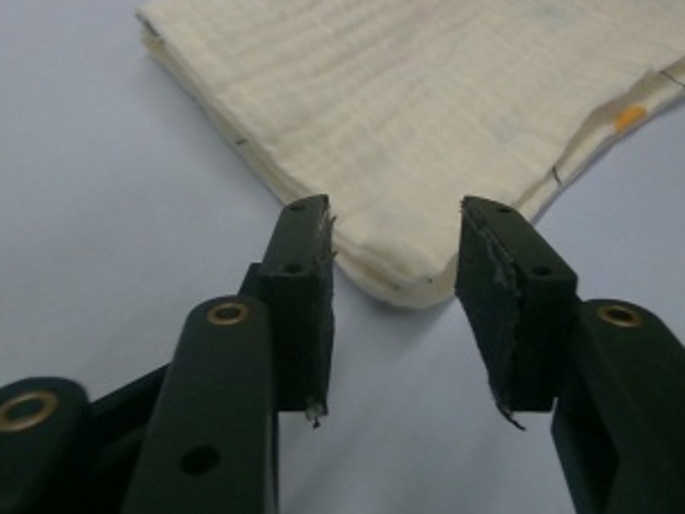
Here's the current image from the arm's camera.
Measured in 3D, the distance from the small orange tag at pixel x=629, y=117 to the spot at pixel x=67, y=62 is 8 inches.
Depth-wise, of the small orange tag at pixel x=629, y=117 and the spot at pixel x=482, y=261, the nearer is the spot at pixel x=482, y=261.
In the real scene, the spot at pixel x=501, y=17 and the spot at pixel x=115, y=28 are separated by 6 inches, point to point.
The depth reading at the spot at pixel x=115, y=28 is 7 inches.
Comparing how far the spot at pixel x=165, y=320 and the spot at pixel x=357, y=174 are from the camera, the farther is the spot at pixel x=357, y=174.
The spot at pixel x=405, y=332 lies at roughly 5 inches from the camera.
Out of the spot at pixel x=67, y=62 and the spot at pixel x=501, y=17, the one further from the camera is the spot at pixel x=501, y=17.
